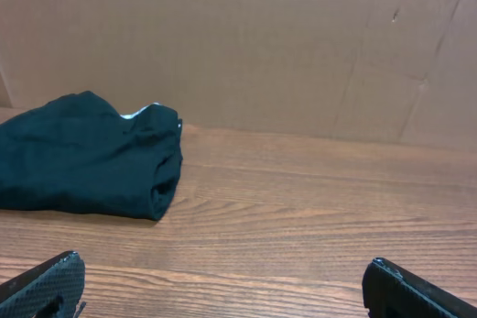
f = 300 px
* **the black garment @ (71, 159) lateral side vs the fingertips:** left
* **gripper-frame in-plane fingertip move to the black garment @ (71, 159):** left: 20.0 centimeters, down: 9.1 centimeters
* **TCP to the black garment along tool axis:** 27.7 centimeters
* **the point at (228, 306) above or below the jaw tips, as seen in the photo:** below
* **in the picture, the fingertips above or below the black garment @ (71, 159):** below
